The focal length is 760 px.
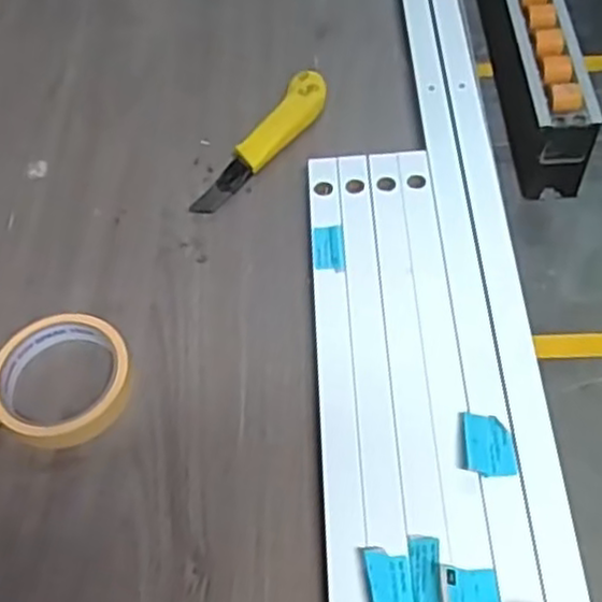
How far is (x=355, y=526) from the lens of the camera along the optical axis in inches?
17.46

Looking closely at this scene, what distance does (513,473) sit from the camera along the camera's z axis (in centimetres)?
45.3

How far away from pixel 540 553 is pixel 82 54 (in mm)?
598

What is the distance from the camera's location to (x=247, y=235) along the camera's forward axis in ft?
1.952

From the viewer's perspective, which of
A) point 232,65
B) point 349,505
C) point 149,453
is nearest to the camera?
point 349,505

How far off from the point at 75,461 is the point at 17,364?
8.6 centimetres

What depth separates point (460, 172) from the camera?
592 millimetres

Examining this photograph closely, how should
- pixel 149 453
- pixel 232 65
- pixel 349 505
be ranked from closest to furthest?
pixel 349 505 → pixel 149 453 → pixel 232 65

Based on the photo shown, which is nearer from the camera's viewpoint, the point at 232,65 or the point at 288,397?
the point at 288,397

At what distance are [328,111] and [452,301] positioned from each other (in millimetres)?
230

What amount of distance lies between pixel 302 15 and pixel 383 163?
9.03 inches

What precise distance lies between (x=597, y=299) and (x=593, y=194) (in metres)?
0.288

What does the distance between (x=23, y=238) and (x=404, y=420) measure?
340mm

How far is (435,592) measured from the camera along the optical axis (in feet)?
1.364

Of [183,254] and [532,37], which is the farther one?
[532,37]

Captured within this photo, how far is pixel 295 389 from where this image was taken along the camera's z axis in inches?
20.34

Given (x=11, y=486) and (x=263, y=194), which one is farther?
(x=263, y=194)

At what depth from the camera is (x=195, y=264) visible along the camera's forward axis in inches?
23.09

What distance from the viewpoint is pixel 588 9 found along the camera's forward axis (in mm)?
2147

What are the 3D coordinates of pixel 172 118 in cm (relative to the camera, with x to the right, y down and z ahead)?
(-11.4, -16.1, 67.9)

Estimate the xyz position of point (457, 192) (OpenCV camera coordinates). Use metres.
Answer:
(0.119, -0.082, 0.582)

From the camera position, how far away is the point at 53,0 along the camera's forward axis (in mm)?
790

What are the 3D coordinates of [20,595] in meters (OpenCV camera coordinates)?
(-0.164, 0.172, 0.446)
